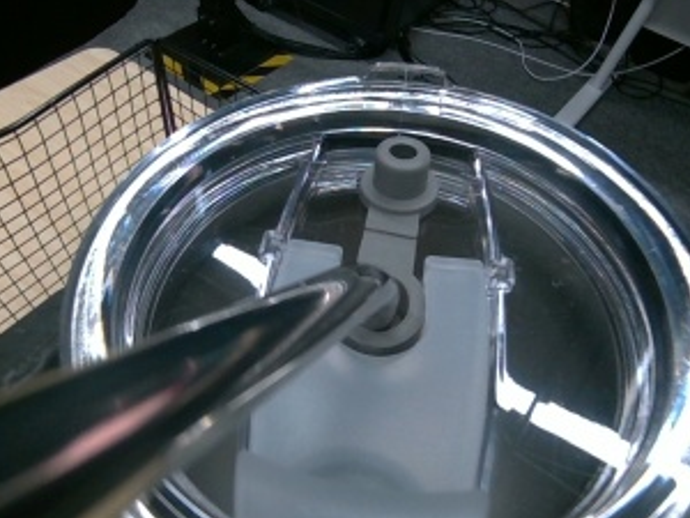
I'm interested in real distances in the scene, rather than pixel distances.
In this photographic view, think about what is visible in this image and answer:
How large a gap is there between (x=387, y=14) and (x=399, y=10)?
7.2cm

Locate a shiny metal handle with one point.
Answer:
(120, 374)

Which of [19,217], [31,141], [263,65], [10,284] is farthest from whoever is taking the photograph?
[263,65]

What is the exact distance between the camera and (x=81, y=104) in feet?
1.58

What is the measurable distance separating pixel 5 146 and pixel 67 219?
11.1 centimetres

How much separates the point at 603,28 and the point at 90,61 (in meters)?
1.84

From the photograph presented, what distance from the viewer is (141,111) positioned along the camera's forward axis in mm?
485

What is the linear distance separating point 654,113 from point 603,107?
0.18m

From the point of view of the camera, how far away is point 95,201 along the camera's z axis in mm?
417

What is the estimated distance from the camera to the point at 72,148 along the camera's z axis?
0.45m

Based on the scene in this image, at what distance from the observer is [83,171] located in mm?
433

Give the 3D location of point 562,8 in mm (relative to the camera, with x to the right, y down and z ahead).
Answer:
(847, -980, 1984)

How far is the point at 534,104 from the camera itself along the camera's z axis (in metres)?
1.67

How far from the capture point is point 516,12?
1998mm

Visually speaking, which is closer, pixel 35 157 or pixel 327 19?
pixel 35 157

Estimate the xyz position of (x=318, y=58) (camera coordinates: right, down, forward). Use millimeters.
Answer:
(-87, -650, 1621)

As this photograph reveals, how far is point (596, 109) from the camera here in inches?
67.91

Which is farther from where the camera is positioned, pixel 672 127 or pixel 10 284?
pixel 672 127
